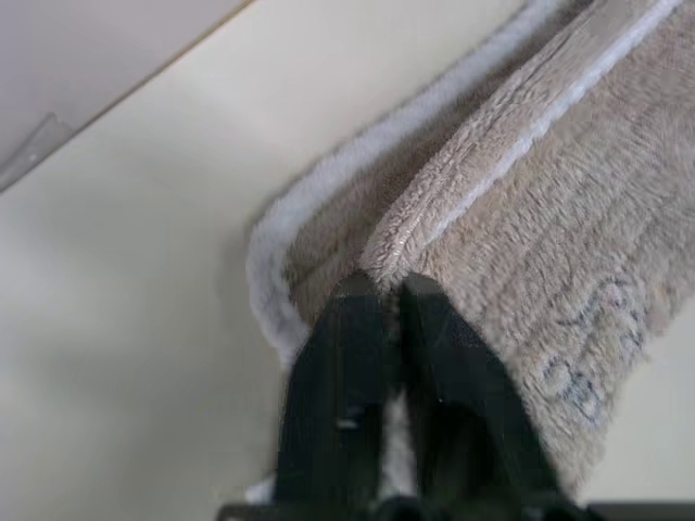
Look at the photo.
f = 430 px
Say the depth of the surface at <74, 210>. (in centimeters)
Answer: 11.7 cm
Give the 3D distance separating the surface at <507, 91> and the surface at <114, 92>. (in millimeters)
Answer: 113 mm
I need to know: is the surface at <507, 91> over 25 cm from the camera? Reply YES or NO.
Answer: NO
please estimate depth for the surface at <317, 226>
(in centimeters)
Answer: 11.3 cm
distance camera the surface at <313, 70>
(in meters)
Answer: 0.136 m
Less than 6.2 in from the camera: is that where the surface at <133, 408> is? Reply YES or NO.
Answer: YES
